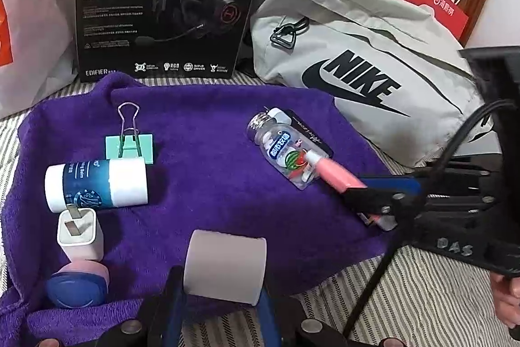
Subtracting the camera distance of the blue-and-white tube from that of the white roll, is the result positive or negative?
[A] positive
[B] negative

B

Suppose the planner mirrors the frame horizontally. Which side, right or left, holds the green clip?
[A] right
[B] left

A

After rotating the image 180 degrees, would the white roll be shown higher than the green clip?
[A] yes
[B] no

A

